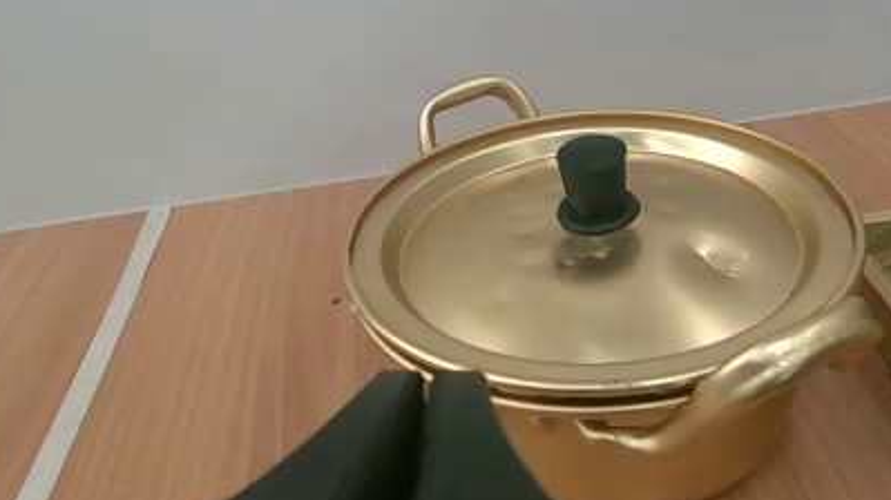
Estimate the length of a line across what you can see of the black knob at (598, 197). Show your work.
Physical size: about 3.2 cm
Edge pixels: (596, 134), (600, 232)
Size in pixels = sqrt((600 - 596)^2 + (232 - 134)^2) = 98 px
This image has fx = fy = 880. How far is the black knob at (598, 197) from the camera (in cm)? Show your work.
Distance from the camera = focal length * physical size / size in pixels = 880 * 3.2 / 98 = 28.7 cm
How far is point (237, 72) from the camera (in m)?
0.462
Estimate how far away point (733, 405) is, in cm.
20.9
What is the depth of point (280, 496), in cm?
8.2
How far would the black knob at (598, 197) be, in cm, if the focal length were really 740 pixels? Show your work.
Distance from the camera = focal length * physical size / size in pixels = 740 * 3.2 / 98 = 24.2 cm
